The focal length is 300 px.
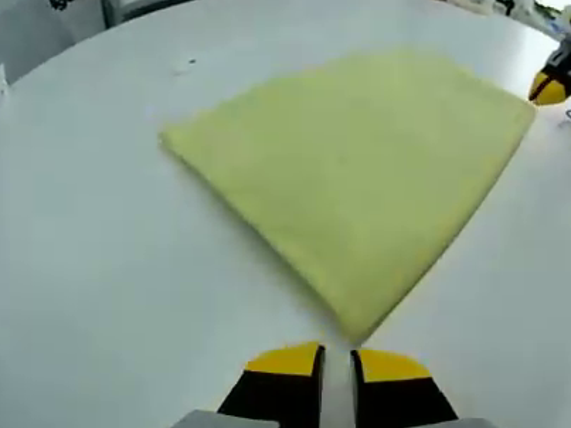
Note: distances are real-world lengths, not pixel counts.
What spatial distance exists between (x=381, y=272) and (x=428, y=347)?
0.046 m

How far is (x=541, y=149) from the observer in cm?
22.8

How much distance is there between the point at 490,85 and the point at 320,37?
0.261 meters

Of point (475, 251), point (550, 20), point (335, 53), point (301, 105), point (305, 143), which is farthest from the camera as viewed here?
point (550, 20)

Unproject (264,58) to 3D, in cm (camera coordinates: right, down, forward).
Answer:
(-3.4, -19.3, 34.4)

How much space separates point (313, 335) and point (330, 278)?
0.029m

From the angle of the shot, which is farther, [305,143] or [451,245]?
[305,143]

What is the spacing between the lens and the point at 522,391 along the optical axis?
98 millimetres

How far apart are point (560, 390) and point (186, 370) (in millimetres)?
199

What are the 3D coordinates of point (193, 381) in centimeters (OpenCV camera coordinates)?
(-4.6, 7.6, 12.0)

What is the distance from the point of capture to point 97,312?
14.2 centimetres

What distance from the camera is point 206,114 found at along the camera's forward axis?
256 millimetres

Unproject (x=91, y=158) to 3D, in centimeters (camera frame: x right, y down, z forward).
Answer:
(-18.1, -4.9, 23.1)

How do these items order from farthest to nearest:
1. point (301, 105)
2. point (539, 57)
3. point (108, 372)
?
point (539, 57) → point (301, 105) → point (108, 372)

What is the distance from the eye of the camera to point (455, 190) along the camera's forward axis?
184 millimetres

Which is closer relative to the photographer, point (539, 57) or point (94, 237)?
point (94, 237)

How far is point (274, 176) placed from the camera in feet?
0.633

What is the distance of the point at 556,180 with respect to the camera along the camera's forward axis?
19.7 centimetres

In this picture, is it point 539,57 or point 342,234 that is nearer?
point 342,234

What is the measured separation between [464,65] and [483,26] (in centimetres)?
60.0

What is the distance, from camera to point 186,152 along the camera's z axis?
0.705 ft

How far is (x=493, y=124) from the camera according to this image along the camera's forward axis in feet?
0.801

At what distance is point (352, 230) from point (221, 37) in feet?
1.374
